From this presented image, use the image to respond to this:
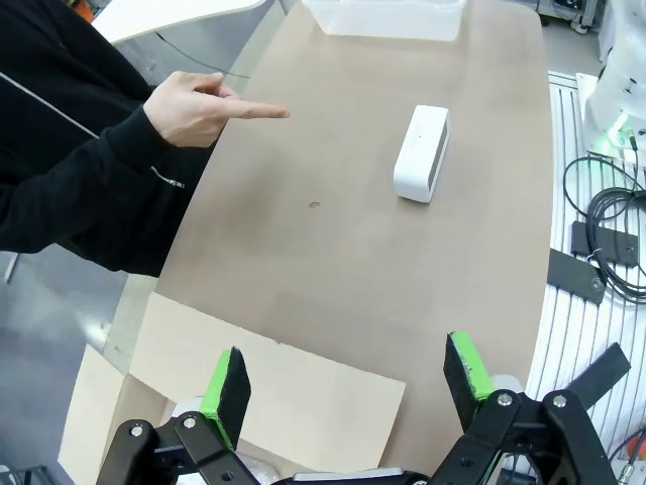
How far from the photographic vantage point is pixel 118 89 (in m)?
0.570

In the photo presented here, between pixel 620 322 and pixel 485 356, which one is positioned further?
pixel 620 322

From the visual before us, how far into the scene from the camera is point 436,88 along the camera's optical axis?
1.895 ft

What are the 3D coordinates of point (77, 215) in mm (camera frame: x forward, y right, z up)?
(410, -327, 41)

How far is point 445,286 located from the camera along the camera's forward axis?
0.466 metres

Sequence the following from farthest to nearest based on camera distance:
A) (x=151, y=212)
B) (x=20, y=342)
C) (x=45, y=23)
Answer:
(x=20, y=342), (x=151, y=212), (x=45, y=23)

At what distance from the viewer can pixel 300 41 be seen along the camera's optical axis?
0.719 meters

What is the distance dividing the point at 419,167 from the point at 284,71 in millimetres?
408

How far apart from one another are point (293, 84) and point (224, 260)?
1.213 ft

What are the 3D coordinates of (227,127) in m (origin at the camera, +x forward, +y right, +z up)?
(0.681, -0.187, 0.235)

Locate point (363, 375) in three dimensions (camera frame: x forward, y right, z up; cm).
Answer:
(34.7, 4.1, -12.8)

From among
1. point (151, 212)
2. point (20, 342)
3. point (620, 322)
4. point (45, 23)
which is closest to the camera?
point (45, 23)

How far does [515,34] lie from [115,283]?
2.032m

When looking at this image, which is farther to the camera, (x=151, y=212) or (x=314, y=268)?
(x=151, y=212)

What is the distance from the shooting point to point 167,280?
0.597 meters

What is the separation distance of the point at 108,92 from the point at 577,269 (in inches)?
34.96

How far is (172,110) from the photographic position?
35.7 centimetres

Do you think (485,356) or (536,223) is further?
(536,223)

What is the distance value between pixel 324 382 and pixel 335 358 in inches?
4.71

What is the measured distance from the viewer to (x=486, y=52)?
0.579 m

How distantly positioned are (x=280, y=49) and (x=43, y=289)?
227.3 cm

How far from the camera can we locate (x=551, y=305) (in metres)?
0.542

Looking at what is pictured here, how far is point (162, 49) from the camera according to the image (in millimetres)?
2113
